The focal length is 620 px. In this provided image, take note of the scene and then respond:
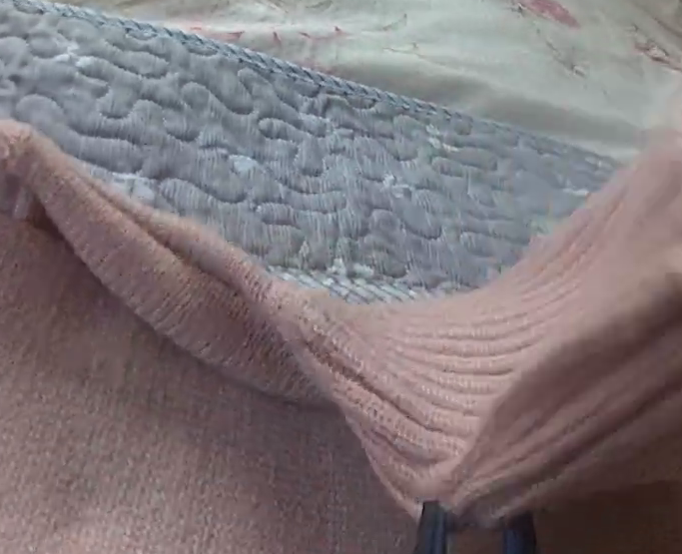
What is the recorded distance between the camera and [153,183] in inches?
10.07

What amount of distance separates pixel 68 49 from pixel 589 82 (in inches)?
18.63

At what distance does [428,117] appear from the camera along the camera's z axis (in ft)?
1.233

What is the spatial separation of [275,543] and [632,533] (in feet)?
0.401

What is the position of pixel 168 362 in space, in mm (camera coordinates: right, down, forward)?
(-52, 24, 177)

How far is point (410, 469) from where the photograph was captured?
0.447 feet

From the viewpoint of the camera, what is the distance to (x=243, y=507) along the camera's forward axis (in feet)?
0.504

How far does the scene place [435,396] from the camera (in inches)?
5.63

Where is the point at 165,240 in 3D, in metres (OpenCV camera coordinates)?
(-0.050, -0.011, 0.170)

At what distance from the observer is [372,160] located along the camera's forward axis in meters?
0.330

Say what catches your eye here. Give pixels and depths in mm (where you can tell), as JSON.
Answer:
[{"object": "ribbed collar", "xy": [674, 321]}, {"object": "grey-blue quilted cover", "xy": [235, 152], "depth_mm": 295}]

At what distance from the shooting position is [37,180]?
170mm

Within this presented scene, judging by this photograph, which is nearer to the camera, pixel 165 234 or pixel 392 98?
pixel 165 234

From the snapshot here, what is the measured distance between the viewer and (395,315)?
0.166 m

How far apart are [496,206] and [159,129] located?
0.614ft

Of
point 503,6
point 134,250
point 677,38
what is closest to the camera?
point 134,250

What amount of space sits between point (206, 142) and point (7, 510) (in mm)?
200

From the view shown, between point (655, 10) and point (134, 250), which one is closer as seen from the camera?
point (134, 250)
